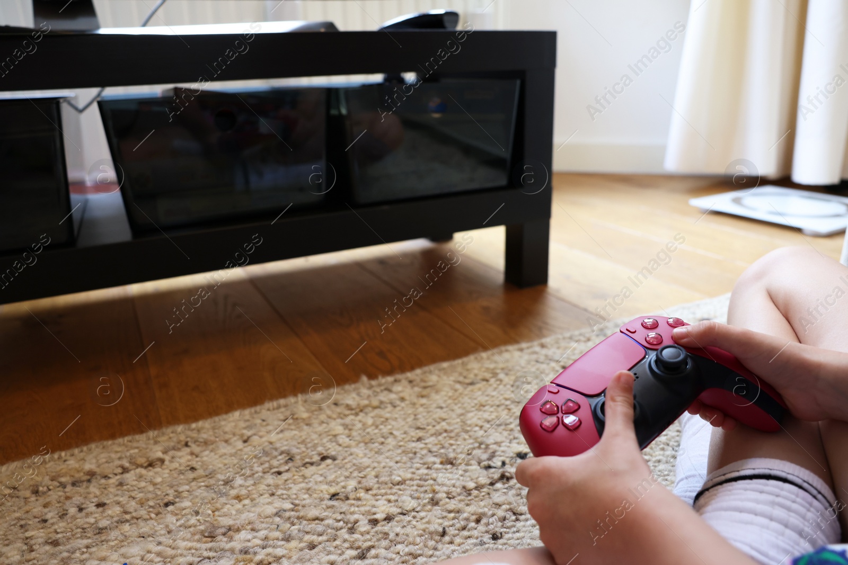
The red game controller seen at (654, 389): how long? Use mm. Leave out the unit.
143
Tell me the distance from the viewpoint to the controller touchpad seen at (601, 365). Use mm. Leave out the unit.
528
